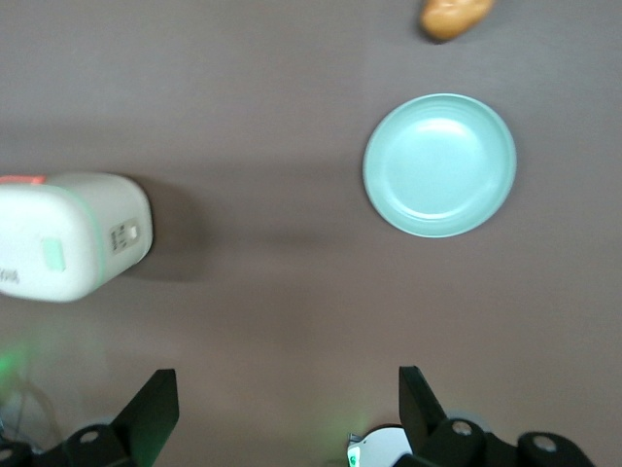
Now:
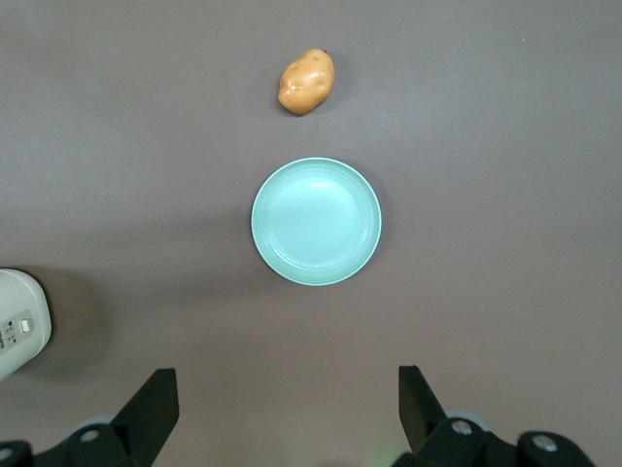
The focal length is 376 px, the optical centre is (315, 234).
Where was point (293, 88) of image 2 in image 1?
[445, 5]
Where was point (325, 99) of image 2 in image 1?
[475, 24]
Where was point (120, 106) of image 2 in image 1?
[244, 16]
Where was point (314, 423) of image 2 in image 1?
[390, 375]
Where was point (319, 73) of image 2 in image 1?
out of view
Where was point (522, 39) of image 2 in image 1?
out of view
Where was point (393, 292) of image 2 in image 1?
[505, 257]
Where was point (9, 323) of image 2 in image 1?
[121, 227]
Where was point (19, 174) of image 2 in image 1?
[137, 82]
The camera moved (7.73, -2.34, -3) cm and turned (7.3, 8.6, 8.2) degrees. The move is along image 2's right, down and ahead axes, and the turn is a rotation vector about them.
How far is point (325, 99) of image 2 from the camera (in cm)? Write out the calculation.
Match in image 1: (475, 24)
Lens distortion: small
Corrected for the turn = (475, 24) rotated by (-7.3, -8.6, -8.2) degrees = (380, 76)
Shift in x = 380 − 325 = 55 px
Pixels from centre = 380 − 315 = 65 px
Depth = (focal length × move right − pixels from centre × move ahead) / shift = (376 × 7.73 − 65 × (-3)) / 55 = (2906.48 − (-195)) / 55 = 3101.48 / 55 = 56.4 cm
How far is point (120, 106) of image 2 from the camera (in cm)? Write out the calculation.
Match in image 1: (244, 16)
Lens distortion: small
Corrected for the turn = (244, 16) rotated by (-7.3, -8.6, -8.2) degrees = (163, 84)
Shift in x = 163 − 120 = 43 px
Pixels from centre = 163 − 315 = -152 px
Depth = (focal length × move right − pixels from centre × move ahead) / shift = (376 × 7.73 − (-152) × (-3)) / 43 = (2906.48 − 456) / 43 = 2450.48 / 43 = 57.0 cm
